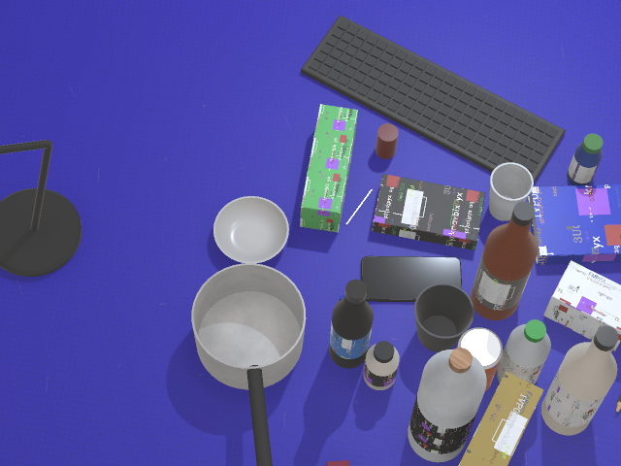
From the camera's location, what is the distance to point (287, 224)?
7.595 ft

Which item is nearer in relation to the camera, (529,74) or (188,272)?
(188,272)

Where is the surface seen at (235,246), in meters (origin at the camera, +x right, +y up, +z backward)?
(-0.119, -0.021, -2.323)

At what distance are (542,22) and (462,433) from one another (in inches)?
32.01

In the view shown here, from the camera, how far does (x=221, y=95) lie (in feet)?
8.038

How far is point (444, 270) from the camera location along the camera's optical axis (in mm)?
2308

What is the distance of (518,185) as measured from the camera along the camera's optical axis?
92.02 inches

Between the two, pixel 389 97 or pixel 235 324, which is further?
pixel 389 97

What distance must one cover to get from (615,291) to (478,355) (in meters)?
0.258

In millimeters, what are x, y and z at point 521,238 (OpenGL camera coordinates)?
(299, -8, -2071)

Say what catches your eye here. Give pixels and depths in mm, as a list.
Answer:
- bottle [506,265]: 2110 mm

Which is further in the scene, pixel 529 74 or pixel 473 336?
pixel 529 74

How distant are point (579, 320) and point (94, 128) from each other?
0.846 metres

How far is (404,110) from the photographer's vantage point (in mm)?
2426

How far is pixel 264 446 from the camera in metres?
2.059

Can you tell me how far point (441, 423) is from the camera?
2.025m

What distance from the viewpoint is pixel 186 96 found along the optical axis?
244.8 cm

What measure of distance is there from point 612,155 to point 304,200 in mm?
531
